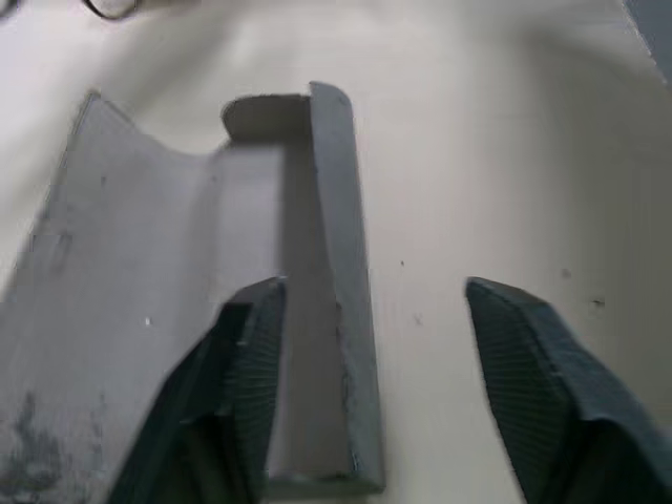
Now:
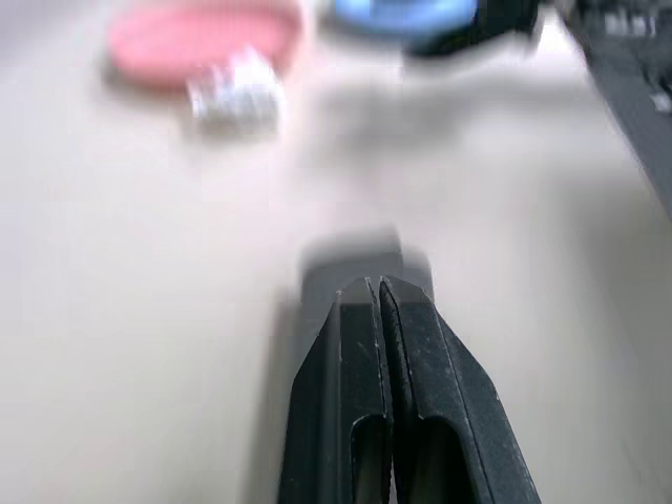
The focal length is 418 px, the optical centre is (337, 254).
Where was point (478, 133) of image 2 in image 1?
out of view
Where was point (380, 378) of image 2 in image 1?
on the gripper
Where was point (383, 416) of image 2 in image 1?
on the gripper
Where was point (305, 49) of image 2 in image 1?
out of view
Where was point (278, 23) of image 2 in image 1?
out of view
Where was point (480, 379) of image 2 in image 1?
on the gripper
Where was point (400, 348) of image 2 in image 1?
on the gripper
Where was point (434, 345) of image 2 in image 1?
on the gripper
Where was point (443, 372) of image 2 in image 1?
on the gripper
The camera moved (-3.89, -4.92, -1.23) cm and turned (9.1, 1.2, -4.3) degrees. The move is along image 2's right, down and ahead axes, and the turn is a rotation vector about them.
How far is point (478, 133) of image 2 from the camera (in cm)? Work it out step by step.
Match in image 1: out of view, so can't triangulate
Depth by eye ≈ 31.0 cm
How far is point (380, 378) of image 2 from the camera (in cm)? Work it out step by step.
Match in image 1: it moves with the camera, so can't triangulate
Depth by eye ≈ 6.2 cm
